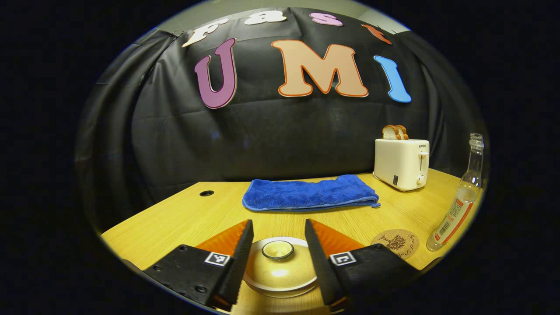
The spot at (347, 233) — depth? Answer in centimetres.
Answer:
Approx. 20.2 centimetres.
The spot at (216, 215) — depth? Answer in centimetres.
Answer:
Approx. 29.6 centimetres.
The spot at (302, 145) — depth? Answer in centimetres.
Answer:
Approx. 49.8 centimetres.
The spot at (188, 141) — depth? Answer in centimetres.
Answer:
Approx. 52.2 centimetres.
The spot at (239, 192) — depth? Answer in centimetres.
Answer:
Approx. 46.2 centimetres.
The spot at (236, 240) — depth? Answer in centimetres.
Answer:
Approx. 9.4 centimetres.
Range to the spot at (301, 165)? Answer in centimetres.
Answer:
Approx. 52.8 centimetres.
